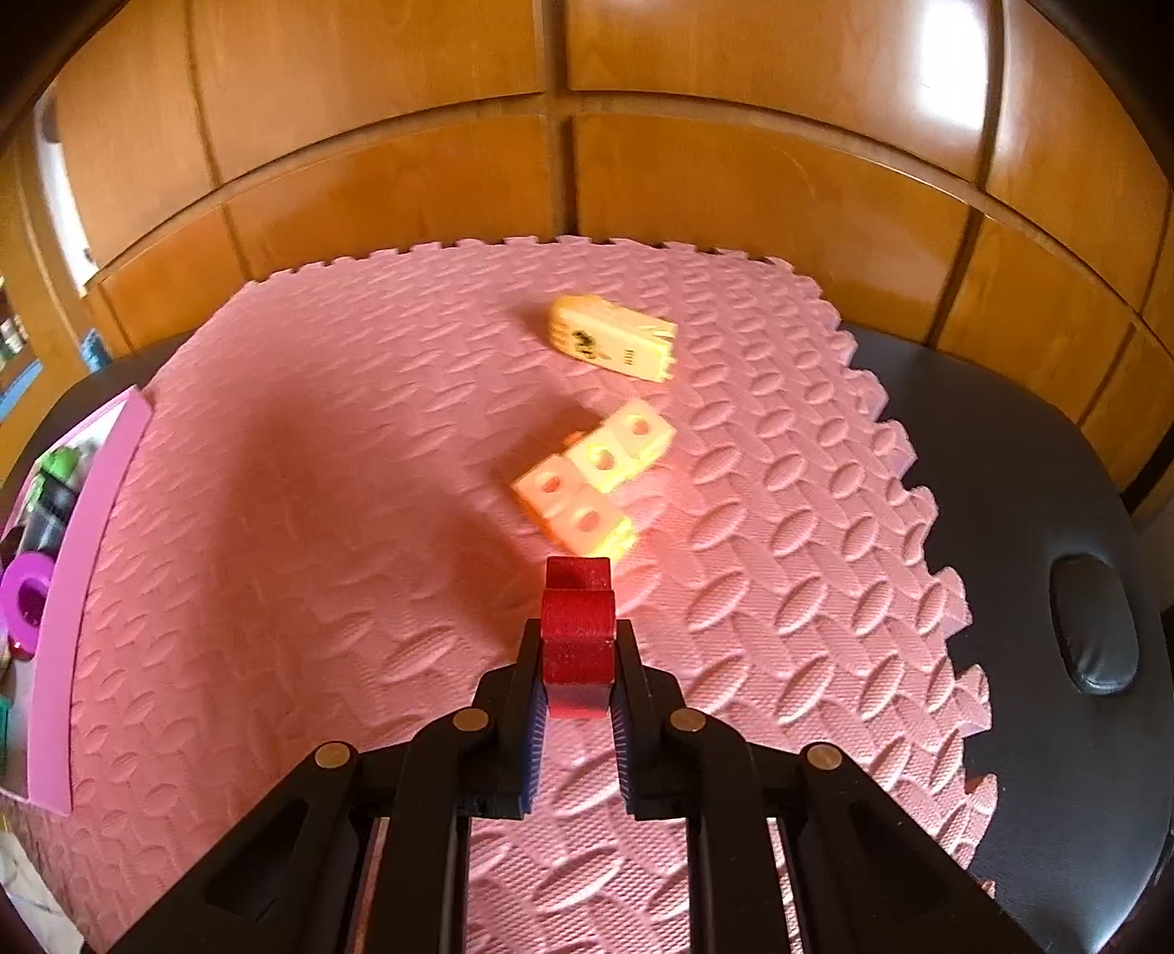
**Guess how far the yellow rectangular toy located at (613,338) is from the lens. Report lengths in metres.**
Approx. 0.201 m

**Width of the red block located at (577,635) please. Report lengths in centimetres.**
Approx. 1.7 cm

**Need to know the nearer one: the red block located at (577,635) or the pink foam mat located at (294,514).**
The red block

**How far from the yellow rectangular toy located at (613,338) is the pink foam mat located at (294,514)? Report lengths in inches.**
Approx. 6.6 in

